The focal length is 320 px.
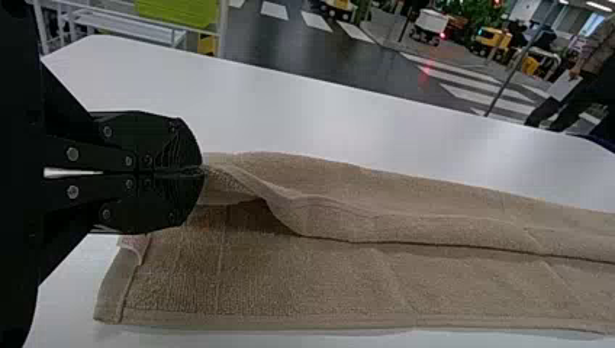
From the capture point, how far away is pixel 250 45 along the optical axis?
397.2cm

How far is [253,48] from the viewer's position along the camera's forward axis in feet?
12.754

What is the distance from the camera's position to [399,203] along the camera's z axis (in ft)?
1.141

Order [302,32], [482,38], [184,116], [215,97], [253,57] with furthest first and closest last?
[482,38] → [302,32] → [253,57] → [215,97] → [184,116]

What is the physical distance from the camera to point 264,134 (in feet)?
1.380

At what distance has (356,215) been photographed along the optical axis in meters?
0.297

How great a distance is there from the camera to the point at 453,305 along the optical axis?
0.255 meters

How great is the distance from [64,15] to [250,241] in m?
1.918

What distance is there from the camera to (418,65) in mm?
5499

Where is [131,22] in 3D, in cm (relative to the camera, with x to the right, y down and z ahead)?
(-94.9, -80.9, 167.3)

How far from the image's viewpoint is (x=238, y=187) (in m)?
0.241

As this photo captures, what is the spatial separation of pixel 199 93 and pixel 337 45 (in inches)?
207.93

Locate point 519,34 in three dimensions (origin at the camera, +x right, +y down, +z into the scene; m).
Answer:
(4.725, -3.088, 6.917)

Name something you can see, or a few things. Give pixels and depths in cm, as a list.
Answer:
- small pale tag [135,245]: 22.6 cm

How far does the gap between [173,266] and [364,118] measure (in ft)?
1.391

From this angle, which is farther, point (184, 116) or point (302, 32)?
point (302, 32)

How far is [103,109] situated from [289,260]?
0.295 meters

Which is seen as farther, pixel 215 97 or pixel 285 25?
pixel 285 25
